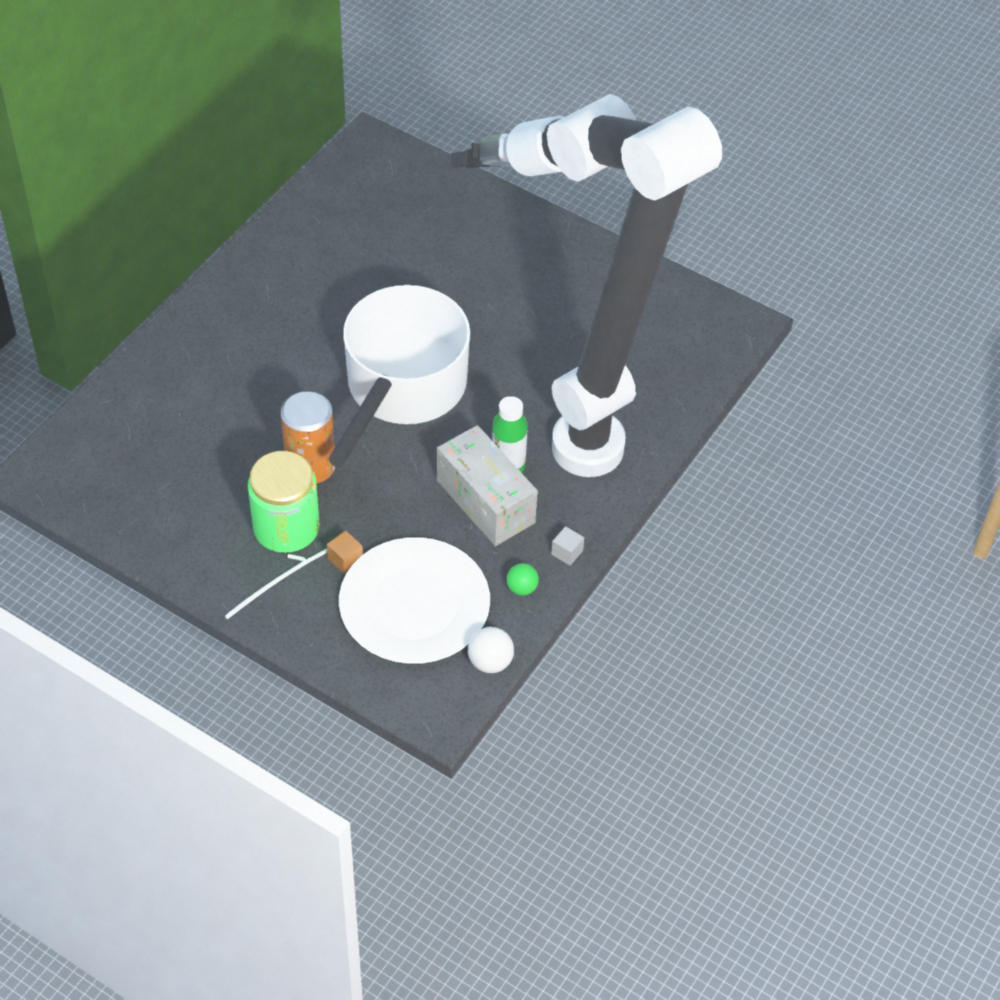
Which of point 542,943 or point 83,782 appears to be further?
point 542,943

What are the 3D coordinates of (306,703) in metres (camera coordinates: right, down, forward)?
(-0.332, 0.349, 3.438)

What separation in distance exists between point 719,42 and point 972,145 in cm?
61.1

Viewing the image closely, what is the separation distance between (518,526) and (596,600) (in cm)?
98.6

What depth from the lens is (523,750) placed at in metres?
3.395

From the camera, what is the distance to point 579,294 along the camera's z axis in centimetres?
288.1

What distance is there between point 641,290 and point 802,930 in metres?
1.305

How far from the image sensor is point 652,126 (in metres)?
2.161

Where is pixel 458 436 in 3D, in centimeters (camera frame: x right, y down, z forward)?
(-5.4, -8.3, 262.8)

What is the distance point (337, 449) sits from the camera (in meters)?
2.546

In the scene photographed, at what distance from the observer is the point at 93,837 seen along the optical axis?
2625 millimetres

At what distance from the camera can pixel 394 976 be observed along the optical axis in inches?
123.97

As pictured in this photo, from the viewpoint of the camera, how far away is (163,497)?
2.647 metres

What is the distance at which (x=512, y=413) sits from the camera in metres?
2.588

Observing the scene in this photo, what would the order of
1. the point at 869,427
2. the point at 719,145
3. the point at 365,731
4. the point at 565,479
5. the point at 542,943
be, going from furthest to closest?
1. the point at 869,427
2. the point at 365,731
3. the point at 542,943
4. the point at 565,479
5. the point at 719,145

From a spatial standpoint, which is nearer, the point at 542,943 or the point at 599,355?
the point at 599,355

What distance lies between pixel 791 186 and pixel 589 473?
1.731m
